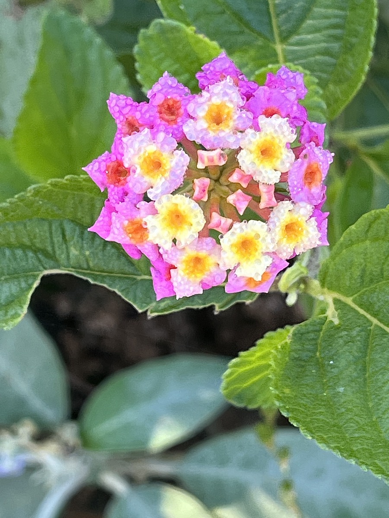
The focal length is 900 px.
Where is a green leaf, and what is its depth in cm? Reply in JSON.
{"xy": [68, 101], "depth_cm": 18.1}
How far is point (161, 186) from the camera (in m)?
0.124
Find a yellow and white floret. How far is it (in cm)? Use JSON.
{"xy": [267, 150], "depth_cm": 12.3}
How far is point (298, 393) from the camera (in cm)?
13.2
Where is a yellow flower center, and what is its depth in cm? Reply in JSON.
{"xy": [154, 164], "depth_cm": 12.4}
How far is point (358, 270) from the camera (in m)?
0.136
